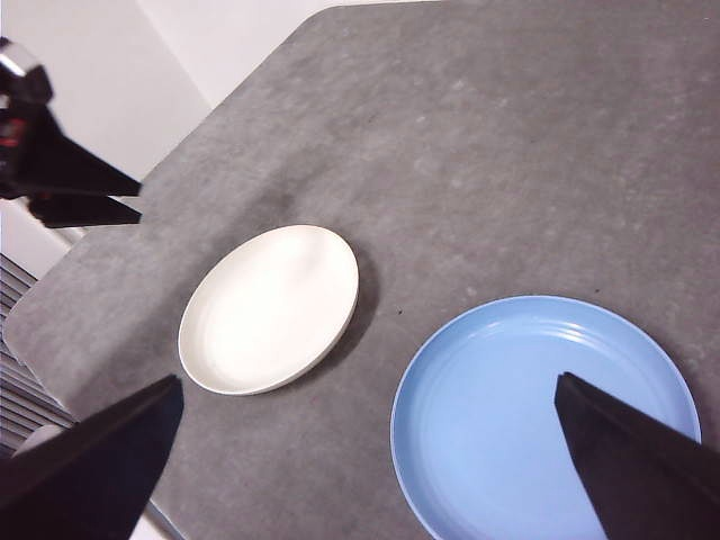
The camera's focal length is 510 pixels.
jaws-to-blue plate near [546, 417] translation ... Right: 0.125 m, down: 0.158 m, forward: 0.195 m.
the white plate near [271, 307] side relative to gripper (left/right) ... Left.
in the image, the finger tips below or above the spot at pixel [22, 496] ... Above.
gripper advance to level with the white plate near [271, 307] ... 0.374 m.
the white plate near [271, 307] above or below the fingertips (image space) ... Above.
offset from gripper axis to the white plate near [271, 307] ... Left: 0.102 m, down: 0.157 m.
